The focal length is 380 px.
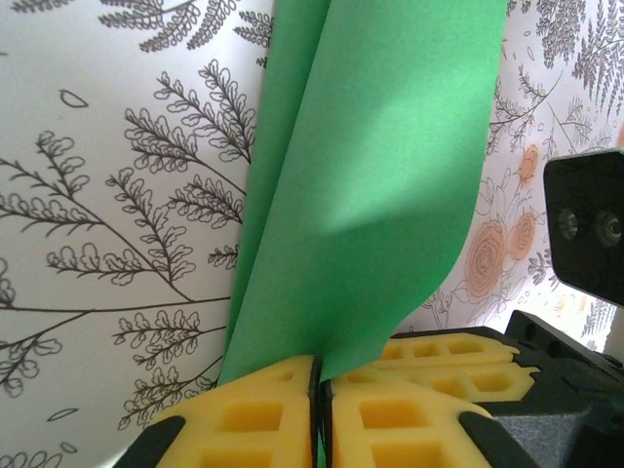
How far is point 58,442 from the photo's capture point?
2.97 inches

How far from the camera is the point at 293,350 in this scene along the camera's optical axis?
3.55 inches

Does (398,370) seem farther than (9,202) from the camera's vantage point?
Yes

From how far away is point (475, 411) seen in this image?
6.2 cm

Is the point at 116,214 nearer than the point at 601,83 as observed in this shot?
Yes

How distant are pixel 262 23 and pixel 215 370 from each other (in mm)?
85

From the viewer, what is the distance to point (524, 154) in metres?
0.188

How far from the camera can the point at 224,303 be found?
9.4 cm

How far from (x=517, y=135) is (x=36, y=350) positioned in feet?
0.643

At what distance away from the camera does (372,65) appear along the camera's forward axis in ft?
0.249

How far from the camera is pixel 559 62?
0.194 m

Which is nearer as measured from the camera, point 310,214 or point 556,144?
point 310,214

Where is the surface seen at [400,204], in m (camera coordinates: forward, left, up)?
(0.079, -0.018, 0.006)

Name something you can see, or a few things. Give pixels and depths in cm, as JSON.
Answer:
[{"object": "paper", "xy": [370, 175], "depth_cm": 7.9}]

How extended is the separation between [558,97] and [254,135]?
0.189m

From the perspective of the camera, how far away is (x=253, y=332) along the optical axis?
0.089 metres

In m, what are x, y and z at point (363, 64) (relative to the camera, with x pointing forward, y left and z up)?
(0.076, -0.010, 0.034)
